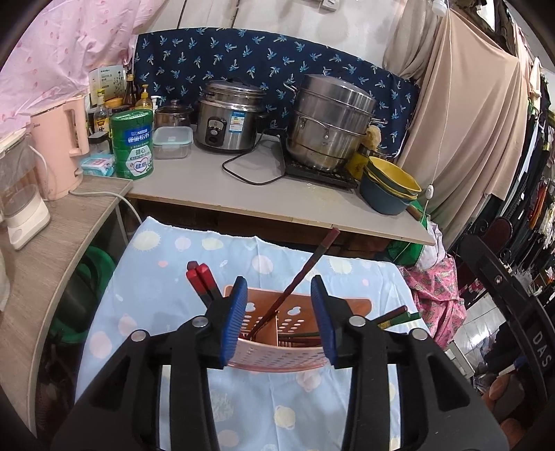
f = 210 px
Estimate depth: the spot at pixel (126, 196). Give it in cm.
47.4 centimeters

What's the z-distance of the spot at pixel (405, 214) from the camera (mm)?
789 millimeters

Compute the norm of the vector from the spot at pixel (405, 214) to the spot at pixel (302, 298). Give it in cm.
75.9 centimeters

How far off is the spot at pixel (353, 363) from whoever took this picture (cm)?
6.2 centimeters

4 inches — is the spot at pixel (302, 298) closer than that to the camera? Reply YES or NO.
NO

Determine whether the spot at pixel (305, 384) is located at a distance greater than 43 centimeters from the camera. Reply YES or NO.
NO

